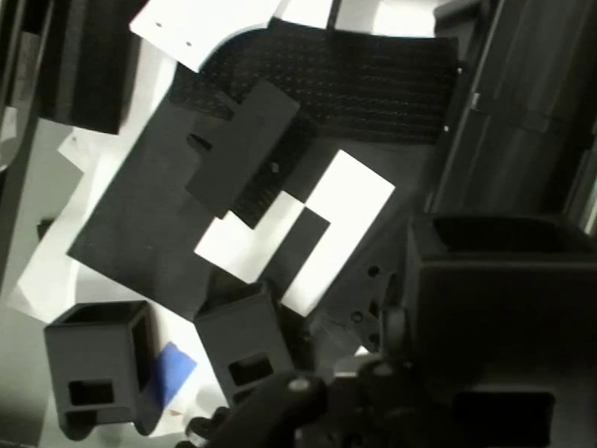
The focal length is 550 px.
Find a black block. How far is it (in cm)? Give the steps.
Location: (98, 338)
Opposite edges: (94, 303), (109, 423)
Size in the image = √((109 - 94)² + (423 - 303)²) = 121 px
Real size ≈ 7.2 cm
Depth = focal length × real size / size in the image = 550 × 7.2 / 121 = 32.7 cm
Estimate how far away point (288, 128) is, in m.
0.330
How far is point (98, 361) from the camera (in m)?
0.309
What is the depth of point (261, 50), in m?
0.330
